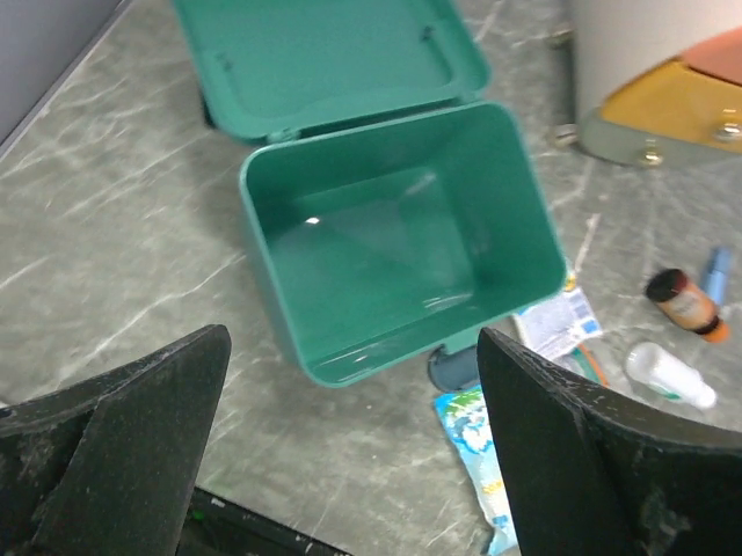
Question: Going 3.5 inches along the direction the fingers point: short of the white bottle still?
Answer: Yes.

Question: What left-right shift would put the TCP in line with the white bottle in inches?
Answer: right by 11.6

